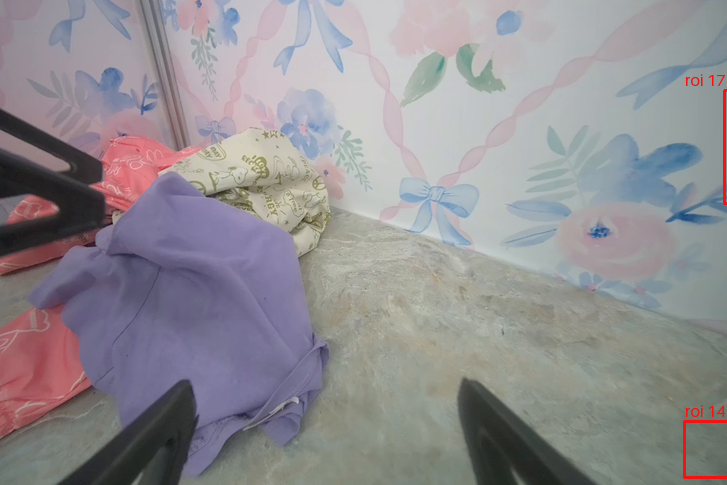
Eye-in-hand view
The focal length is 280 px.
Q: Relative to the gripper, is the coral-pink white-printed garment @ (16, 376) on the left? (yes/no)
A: Yes
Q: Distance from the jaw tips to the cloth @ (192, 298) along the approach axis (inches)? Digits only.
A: 6.6
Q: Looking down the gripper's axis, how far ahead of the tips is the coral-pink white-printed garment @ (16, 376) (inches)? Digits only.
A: 5.1
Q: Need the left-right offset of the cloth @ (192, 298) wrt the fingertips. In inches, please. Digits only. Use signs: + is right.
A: -5.3
